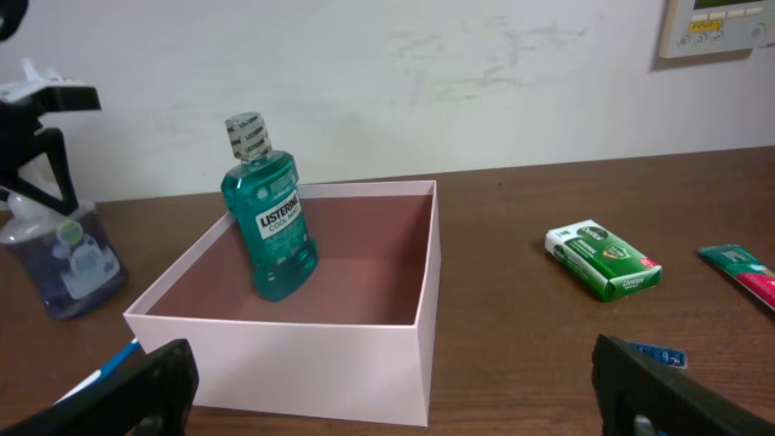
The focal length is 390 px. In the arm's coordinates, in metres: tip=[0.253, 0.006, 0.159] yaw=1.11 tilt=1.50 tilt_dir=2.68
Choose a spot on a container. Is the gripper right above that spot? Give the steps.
Container: pixel (303, 351)
Spot straight below the gripper: below the picture
Gap right in the picture ≈ -0.060 m
Gap up in the picture ≈ 0.101 m
Picture right, in the arm's axes = (cos(yaw), sin(yaw)) = (cos(1.11), sin(1.11)) = (0.445, 0.896)
Picture up, in the arm's axes = (-sin(yaw), cos(yaw)) = (-0.896, 0.445)
Move = gap right · picture right + gap up · picture up = -0.060 · (0.445, 0.896) + 0.101 · (-0.896, 0.445) = (-0.117, -0.009) m
Goal = tip + move = (0.253, 0.006) + (-0.117, -0.009) = (0.136, -0.003) m
Length of the move = √((-0.117)² + (-0.009)²) = 0.117 m
Lined up (within 0.02 m)? 0.117 ≥ 0.02, so no
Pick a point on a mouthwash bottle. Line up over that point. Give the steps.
Mouthwash bottle: pixel (271, 230)
Spot straight below the gripper: below the picture
Gap right in the picture ≈ -0.114 m
Gap up in the picture ≈ 0.241 m
Picture right, in the arm's axes = (cos(yaw), sin(yaw)) = (cos(1.11), sin(1.11)) = (0.445, 0.896)
Picture up, in the arm's axes = (-sin(yaw), cos(yaw)) = (-0.896, 0.445)
Move = gap right · picture right + gap up · picture up = -0.114 · (0.445, 0.896) + 0.241 · (-0.896, 0.445) = (-0.267, 0.005) m
Goal = tip + move = (0.253, 0.006) + (-0.267, 0.005) = (-0.014, 0.011) m
Length of the move = √((-0.267)² + 0.005²) = 0.267 m
Lined up before the move (within 0.02 m)? 0.267 ≥ 0.02, so no
